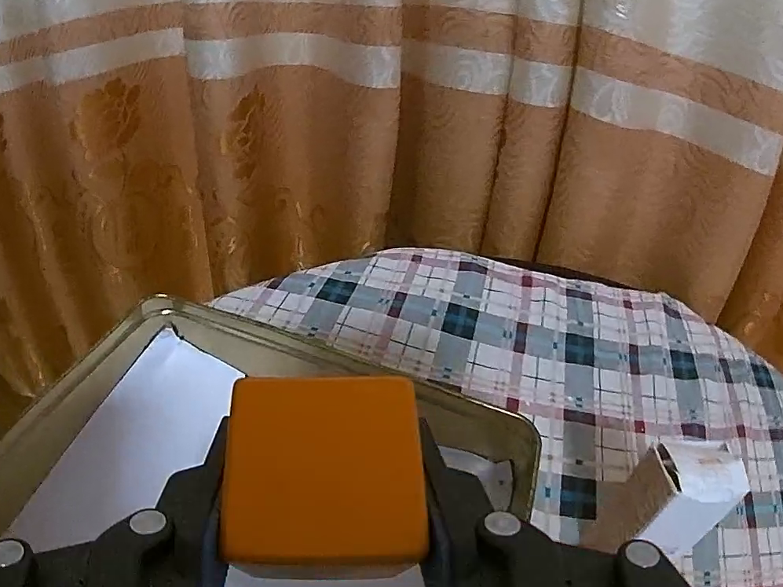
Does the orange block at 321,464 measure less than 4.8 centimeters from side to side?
yes
